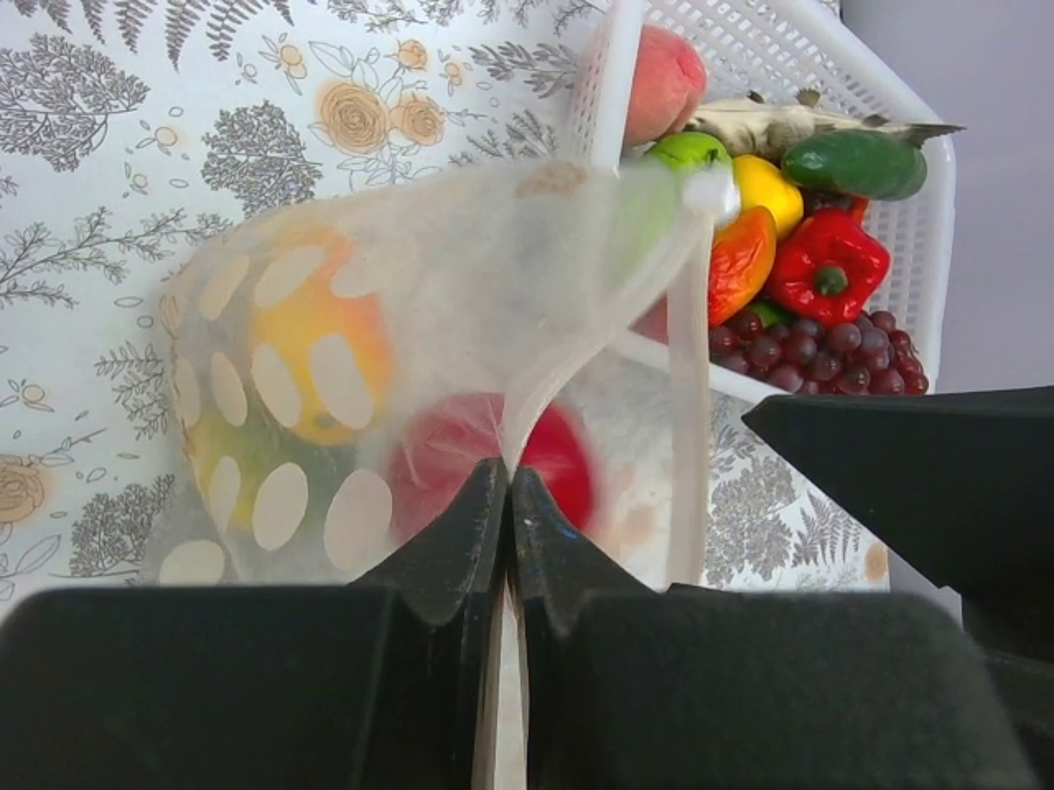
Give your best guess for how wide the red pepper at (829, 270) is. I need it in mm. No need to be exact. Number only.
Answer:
66
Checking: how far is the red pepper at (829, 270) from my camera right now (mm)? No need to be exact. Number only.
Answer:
429
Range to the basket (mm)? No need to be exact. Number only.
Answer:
437
